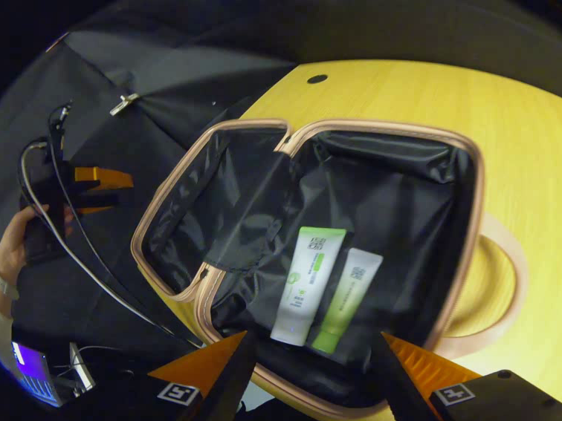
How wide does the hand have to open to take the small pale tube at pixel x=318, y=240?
4.0 centimetres
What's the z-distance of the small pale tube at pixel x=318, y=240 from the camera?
27.2 centimetres
